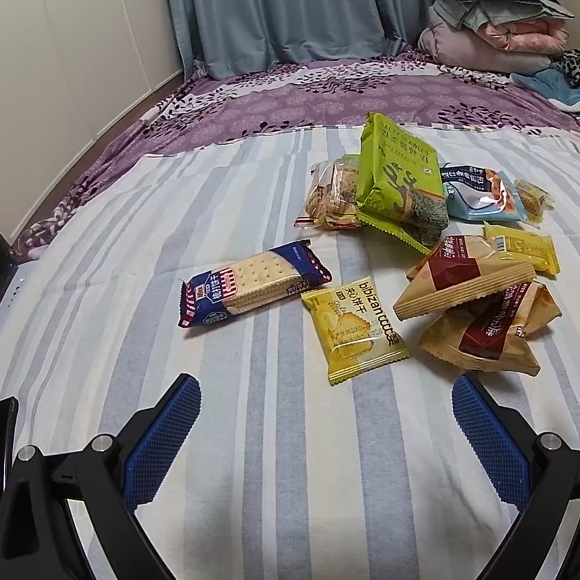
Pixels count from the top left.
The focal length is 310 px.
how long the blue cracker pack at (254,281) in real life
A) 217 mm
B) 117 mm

B)

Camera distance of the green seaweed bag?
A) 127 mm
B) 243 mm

B)

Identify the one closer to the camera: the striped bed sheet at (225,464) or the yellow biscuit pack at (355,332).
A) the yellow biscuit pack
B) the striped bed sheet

B)

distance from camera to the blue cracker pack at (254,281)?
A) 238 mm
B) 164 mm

A)

